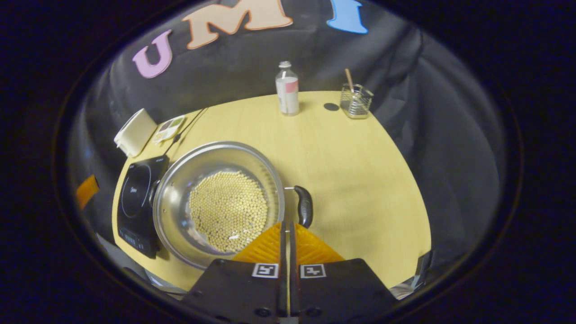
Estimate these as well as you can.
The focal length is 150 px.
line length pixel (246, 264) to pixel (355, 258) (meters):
0.066
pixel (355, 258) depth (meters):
0.064
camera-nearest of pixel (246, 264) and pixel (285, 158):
pixel (246, 264)
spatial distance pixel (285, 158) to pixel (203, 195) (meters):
0.212
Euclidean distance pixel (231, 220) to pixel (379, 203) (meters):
0.312
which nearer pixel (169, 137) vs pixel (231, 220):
pixel (231, 220)
